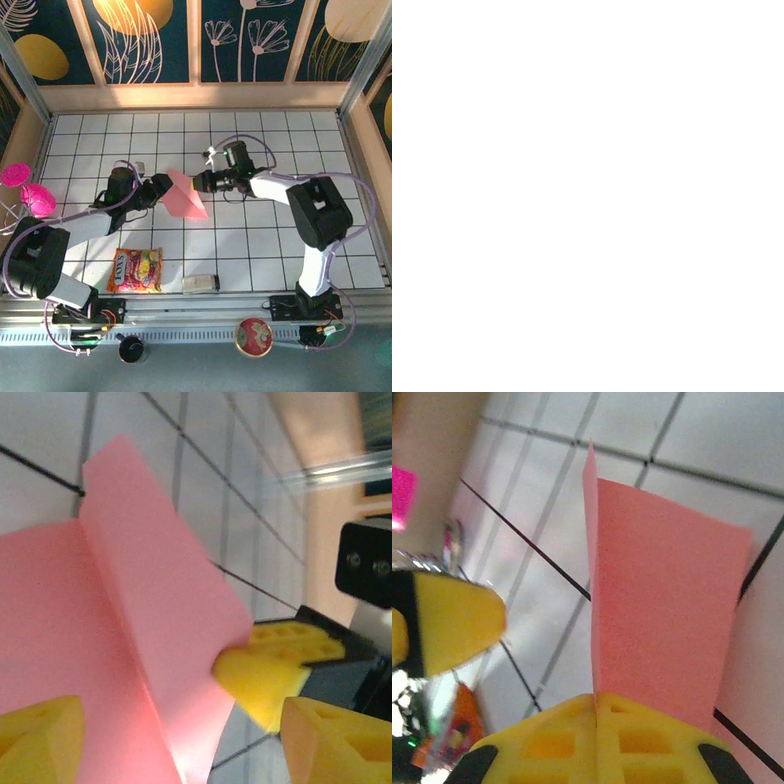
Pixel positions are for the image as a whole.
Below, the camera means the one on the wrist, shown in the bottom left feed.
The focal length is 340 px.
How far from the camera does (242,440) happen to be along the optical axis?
0.428 m

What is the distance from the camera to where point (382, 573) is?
0.578 feet

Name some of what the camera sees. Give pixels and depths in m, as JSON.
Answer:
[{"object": "creased sheet", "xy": [31, 621], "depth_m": 0.165}]

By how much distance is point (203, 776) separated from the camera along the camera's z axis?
18.3 centimetres

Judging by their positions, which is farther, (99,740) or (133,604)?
(99,740)

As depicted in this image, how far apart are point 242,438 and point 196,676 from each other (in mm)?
357

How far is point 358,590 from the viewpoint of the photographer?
0.625 feet

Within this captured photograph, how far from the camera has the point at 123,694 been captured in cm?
22.3

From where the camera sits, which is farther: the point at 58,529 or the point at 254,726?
the point at 254,726

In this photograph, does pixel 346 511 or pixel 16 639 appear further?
pixel 346 511

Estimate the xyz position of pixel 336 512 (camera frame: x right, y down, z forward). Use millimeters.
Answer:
(315, -170, 784)

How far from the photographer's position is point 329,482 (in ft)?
2.566

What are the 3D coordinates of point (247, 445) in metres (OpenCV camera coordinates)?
(0.066, -0.184, 0.443)

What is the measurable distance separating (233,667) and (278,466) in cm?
49.3

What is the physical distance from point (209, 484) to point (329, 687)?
0.246 meters

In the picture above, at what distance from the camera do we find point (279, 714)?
0.478 feet

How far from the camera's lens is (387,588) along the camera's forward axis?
174mm
